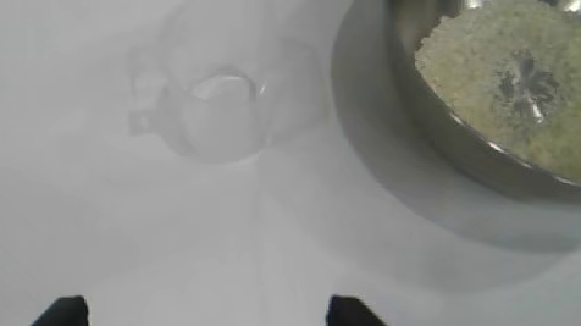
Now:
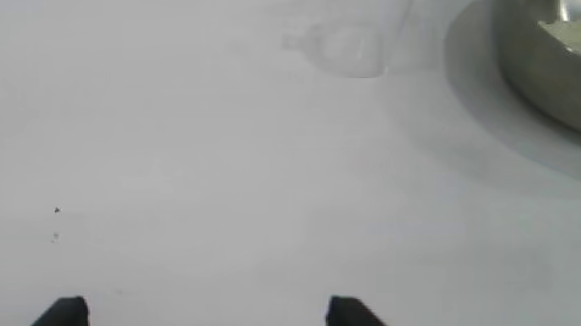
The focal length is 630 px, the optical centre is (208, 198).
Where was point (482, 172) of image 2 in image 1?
[411, 271]
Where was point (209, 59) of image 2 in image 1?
[37, 176]
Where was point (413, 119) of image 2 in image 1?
[315, 209]
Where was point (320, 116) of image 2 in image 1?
[200, 235]
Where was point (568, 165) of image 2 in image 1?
[506, 233]
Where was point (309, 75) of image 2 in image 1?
[173, 170]
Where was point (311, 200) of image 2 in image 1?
out of view
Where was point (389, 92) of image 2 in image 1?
[279, 172]
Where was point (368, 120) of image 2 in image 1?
[260, 225]
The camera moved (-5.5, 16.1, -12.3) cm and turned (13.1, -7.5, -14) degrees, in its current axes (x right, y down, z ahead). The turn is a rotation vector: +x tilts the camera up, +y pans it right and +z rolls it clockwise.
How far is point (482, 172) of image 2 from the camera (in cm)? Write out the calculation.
Same point in image 1: (411, 271)
Lens distortion: small
Without the rotation = (411, 271) rotated by (-13.1, 7.5, 14) degrees = (477, 496)
Shift in y = 496 - 172 = 324 px
Pixels from centre = 496 - 198 = 298 px
Depth = (focal length × move down - pixels from centre × move ahead) / shift = (630 × 16.1 - 298 × (-12.3)) / 324 = (10143 - (-3665.4)) / 324 = 13808.4 / 324 = 42.6 cm
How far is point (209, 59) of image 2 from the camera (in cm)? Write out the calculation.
Same point in image 1: (37, 176)
Lens distortion: small
Without the rotation = (37, 176) rotated by (-13.1, 7.5, 14) degrees = (114, 288)
Shift in y = 288 - 59 = 229 px
Pixels from centre = 288 - 198 = 90 px
Depth = (focal length × move down - pixels from centre × move ahead) / shift = (630 × 16.1 - 90 × (-12.3)) / 229 = (10143 - (-1107)) / 229 = 11250 / 229 = 49.1 cm
